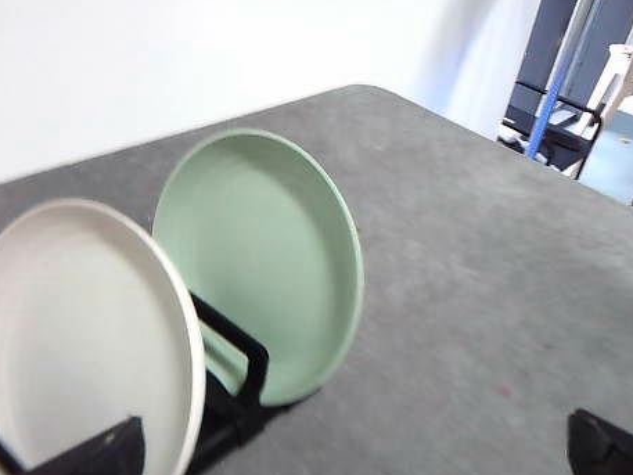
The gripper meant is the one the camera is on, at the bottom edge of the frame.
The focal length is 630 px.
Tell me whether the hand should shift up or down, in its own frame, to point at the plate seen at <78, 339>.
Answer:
down
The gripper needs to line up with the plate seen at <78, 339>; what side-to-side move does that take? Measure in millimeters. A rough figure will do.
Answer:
182 to the left
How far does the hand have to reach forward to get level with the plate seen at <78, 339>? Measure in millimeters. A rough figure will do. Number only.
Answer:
270
